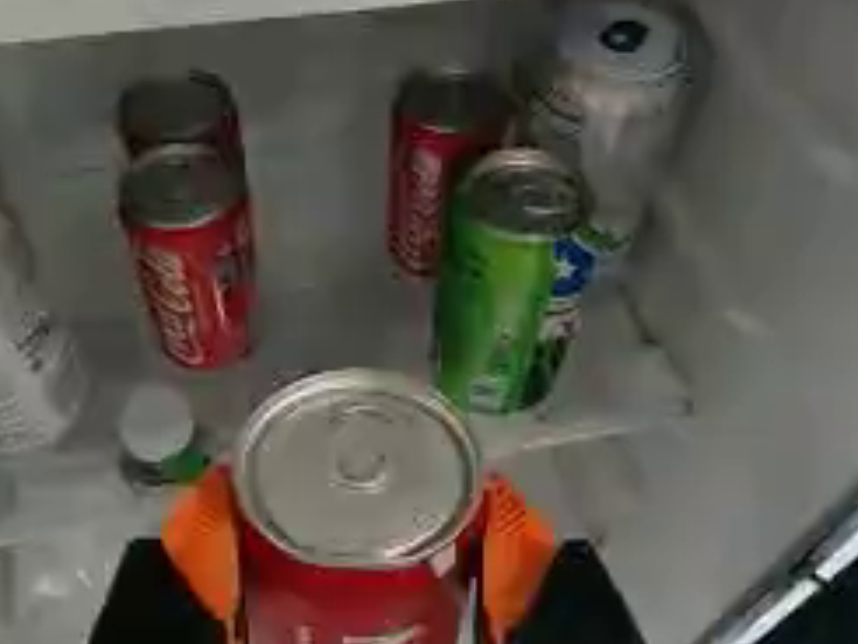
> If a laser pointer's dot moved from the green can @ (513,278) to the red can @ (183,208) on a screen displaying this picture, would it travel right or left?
left
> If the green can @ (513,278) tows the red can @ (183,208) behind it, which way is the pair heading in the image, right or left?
right
